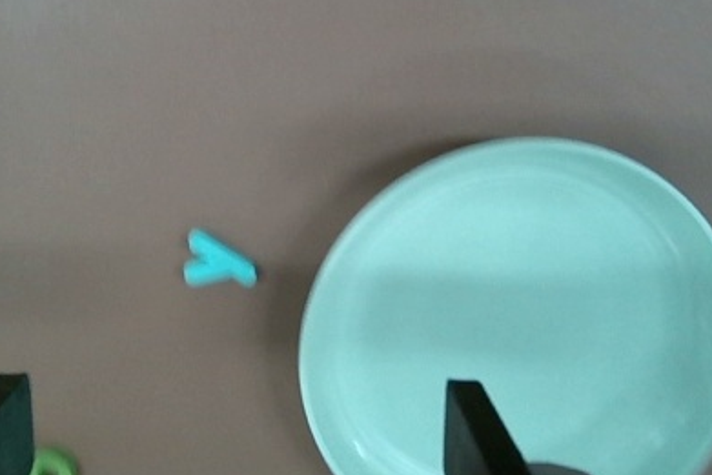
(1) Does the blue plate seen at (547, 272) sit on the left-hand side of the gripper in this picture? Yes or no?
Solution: no
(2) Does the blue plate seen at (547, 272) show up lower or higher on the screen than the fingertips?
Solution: higher
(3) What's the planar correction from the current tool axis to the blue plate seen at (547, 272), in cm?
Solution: right by 13.1, down by 2.0
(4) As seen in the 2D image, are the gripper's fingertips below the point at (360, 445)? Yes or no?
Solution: no
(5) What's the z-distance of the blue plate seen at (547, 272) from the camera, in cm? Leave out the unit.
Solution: 32.4
